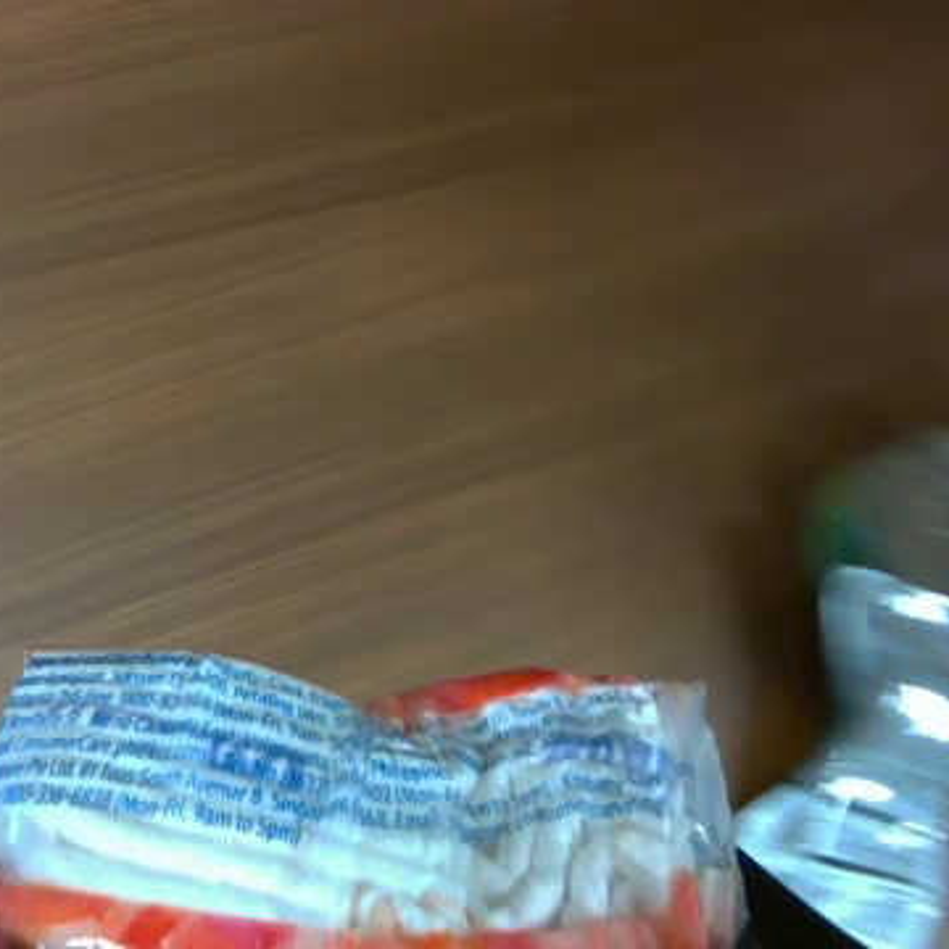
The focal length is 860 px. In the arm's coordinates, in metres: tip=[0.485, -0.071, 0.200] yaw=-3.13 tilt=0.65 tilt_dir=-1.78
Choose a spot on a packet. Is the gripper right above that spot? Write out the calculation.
Packet: at (217, 813)
Where the gripper would land: (351, 785)
Gap right in the image ≈ -0.015 m
Gap up in the image ≈ 0.003 m
Image right, in the arm's axes = (cos(yaw), sin(yaw)) = (cos(-3.13), sin(-3.13)) = (-1.000, -0.012)
Image up, in the arm's axes = (-sin(yaw), cos(yaw)) = (0.012, -1.000)
Move = gap right × image right + gap up × image up = -0.015 × (-1.000, -0.012) + 0.003 × (0.012, -1.000) = (0.015, -0.003) m
Target = tip + move = (0.485, -0.071) + (0.015, -0.003) = (0.500, -0.074) m
Distance to move = √(0.015² + (-0.003)²) = 0.015 m
Lined up (within 0.02 m)? 0.015 < 0.02, so yes
